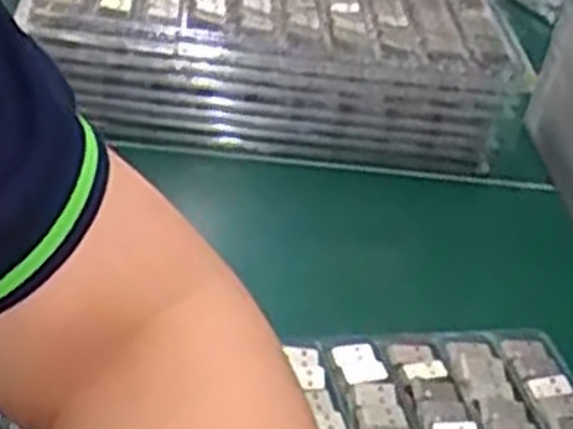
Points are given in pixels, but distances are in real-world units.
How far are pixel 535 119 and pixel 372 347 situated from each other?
283 millimetres

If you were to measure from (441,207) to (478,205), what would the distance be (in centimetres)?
2.1

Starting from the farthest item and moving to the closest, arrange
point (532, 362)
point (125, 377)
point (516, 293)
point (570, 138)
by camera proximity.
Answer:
point (570, 138)
point (516, 293)
point (532, 362)
point (125, 377)

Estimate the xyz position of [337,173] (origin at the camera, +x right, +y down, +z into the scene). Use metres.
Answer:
(0.030, -0.025, 0.640)

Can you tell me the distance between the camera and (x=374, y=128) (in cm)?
65.1

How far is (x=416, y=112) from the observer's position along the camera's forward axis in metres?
0.65

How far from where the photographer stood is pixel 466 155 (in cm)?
65.5

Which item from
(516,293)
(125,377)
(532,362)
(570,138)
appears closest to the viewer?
(125,377)

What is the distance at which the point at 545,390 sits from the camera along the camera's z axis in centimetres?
48.9

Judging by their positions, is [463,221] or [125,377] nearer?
[125,377]

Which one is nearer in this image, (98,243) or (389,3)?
(98,243)

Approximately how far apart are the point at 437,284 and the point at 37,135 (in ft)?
1.23

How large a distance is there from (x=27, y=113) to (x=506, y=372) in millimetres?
303

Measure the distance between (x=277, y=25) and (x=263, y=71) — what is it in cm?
3.9

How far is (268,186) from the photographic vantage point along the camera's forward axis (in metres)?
0.64

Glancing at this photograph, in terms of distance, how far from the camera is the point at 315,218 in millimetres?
633

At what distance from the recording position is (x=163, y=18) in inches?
24.69

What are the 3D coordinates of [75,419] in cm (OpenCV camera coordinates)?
(-5.1, 5.0, 25.6)

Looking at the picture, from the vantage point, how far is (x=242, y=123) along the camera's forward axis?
0.63 m

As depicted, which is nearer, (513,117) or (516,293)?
(516,293)

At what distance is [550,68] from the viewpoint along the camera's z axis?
2.334 ft

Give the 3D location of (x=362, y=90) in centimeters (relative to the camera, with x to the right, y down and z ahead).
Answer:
(4.5, -7.4, 63.5)

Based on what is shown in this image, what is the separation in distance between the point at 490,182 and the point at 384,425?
0.784 feet
